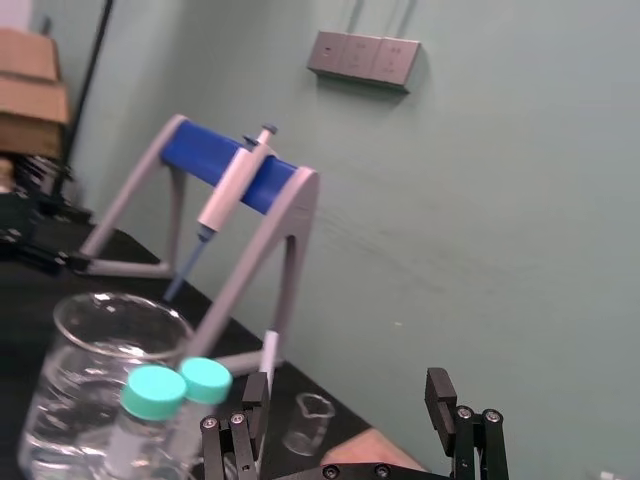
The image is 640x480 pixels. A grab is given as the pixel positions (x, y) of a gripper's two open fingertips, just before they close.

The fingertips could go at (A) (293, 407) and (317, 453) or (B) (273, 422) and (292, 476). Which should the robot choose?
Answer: A

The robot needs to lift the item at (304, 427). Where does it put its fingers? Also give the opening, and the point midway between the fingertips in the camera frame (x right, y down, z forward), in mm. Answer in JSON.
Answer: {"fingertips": [[279, 415], [331, 441]], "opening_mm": 60, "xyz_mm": [-20, 191, 410]}

